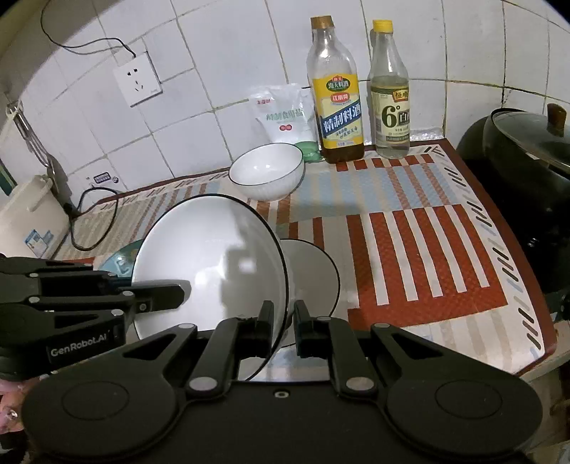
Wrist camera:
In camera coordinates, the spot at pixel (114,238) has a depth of forty-nine centimetres.
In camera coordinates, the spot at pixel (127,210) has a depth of fifty-five centimetres.
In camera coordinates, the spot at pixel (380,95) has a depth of thirty-five centimetres.
